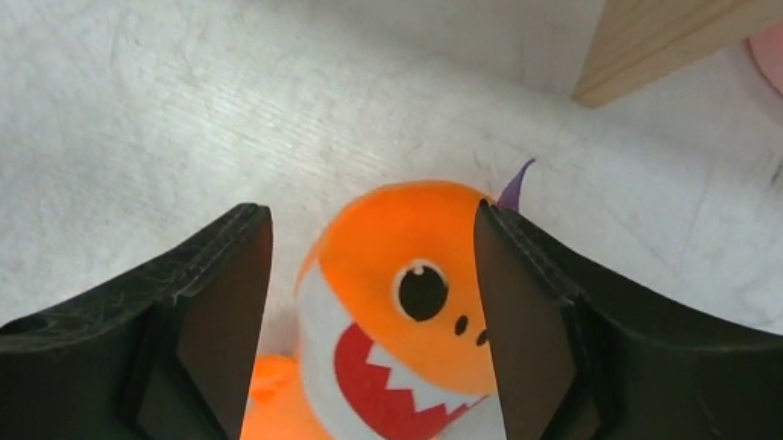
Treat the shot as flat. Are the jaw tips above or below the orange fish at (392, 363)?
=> above
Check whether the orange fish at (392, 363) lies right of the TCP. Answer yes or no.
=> yes
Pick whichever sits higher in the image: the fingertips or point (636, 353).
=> the fingertips
